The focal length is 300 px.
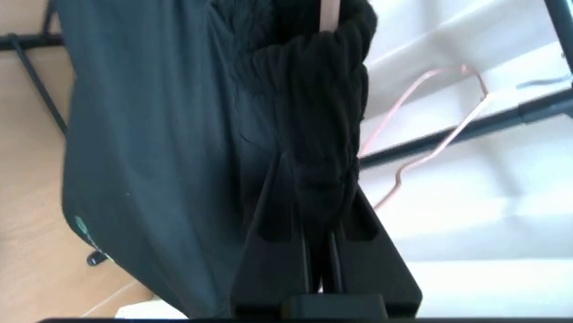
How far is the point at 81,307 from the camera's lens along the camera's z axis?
91.7 cm

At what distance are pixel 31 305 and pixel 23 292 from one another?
4.5 cm

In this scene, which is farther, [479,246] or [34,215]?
[34,215]

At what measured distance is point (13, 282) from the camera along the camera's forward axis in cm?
82.1

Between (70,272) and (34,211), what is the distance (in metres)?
0.225

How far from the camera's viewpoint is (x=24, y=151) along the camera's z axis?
0.914m

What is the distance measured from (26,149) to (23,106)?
148mm

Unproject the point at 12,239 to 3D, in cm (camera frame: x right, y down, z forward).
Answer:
(-81.4, 23.2, 84.3)

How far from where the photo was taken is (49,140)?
968mm

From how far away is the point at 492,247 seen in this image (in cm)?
57.6

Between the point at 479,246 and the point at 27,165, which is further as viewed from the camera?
the point at 27,165

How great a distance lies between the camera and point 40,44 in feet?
3.334

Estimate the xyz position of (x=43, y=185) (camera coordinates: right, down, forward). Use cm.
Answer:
(-79.2, 7.9, 92.7)

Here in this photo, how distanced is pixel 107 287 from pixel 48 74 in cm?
77.6

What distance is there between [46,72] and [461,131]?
1277 millimetres

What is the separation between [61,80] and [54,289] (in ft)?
2.335

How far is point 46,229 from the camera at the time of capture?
0.903 meters

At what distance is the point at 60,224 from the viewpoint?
0.932 m

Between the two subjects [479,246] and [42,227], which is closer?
[479,246]

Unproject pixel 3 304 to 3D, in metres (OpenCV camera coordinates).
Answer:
(-0.794, 0.400, 0.796)

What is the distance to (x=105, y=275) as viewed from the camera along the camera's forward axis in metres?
0.984
